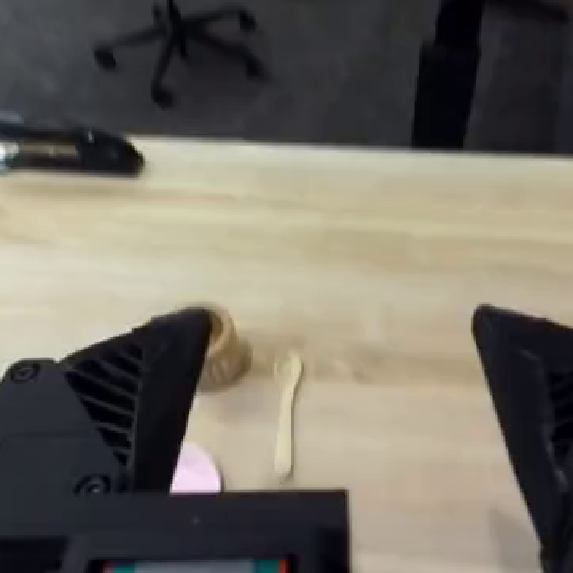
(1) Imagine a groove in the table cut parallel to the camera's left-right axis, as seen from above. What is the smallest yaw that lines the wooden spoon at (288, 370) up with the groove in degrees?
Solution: 89
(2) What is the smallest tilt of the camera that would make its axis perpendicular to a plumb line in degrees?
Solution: 52
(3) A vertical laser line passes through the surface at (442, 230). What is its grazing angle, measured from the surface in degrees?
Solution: 90
